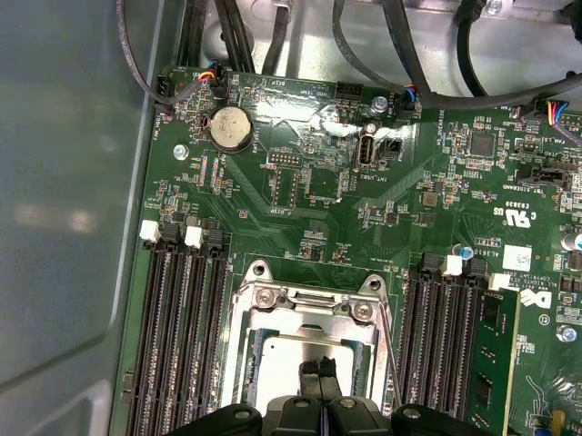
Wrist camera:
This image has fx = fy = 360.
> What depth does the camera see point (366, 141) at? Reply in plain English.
The picture puts point (366, 141) at a depth of 16.4cm.
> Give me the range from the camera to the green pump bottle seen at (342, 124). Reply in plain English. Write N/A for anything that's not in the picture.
N/A
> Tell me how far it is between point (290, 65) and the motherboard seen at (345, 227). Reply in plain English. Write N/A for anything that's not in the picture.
Between point (290, 65) and the motherboard seen at (345, 227), the distance is 9.3cm.
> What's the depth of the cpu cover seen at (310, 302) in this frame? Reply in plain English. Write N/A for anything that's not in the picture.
The range from the camera to the cpu cover seen at (310, 302) is 16.7cm.
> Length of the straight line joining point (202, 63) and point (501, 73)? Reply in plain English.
As the crow flies, point (202, 63) to point (501, 73) is 16.0cm.
